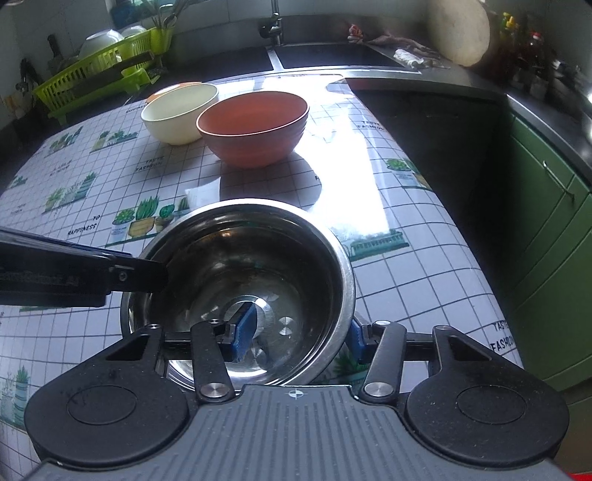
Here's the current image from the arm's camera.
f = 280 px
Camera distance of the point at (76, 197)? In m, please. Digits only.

0.286

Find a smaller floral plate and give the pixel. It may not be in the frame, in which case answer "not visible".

not visible

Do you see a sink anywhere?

Yes

